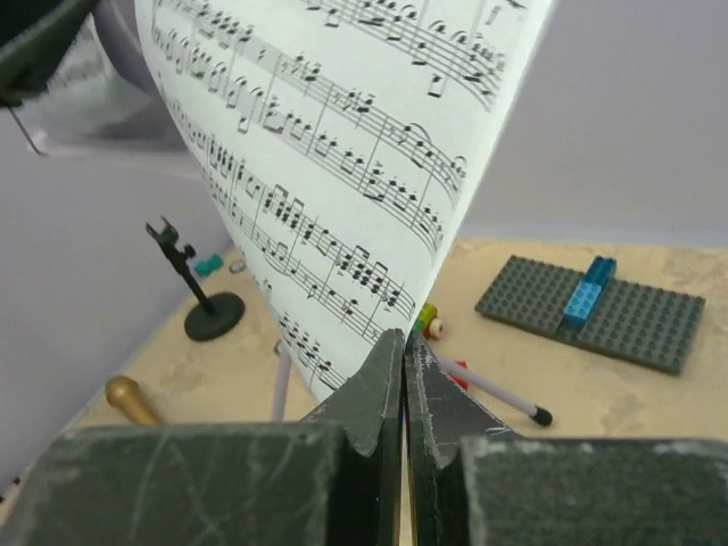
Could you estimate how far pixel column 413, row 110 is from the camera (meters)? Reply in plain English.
The camera is separated from pixel column 413, row 110 by 0.138 meters.
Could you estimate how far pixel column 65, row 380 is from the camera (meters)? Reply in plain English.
The camera is separated from pixel column 65, row 380 by 0.898 meters.
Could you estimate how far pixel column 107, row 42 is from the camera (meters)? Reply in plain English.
The camera is separated from pixel column 107, row 42 by 0.332 meters.
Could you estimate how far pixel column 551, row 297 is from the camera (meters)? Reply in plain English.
The camera is separated from pixel column 551, row 297 by 0.704 meters.
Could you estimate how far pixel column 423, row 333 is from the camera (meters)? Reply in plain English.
The camera is separated from pixel column 423, row 333 by 0.732 meters.
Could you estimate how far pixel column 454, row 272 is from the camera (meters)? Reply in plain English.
The camera is separated from pixel column 454, row 272 by 0.845 meters.
